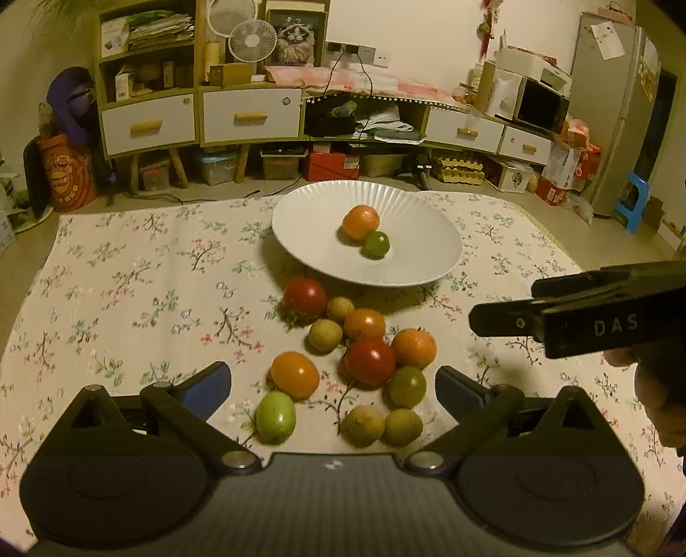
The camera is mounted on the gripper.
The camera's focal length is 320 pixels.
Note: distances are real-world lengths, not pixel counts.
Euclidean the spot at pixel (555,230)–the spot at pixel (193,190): 1.68 m
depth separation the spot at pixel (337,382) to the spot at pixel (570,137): 1.05 m
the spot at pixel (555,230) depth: 1.31 m
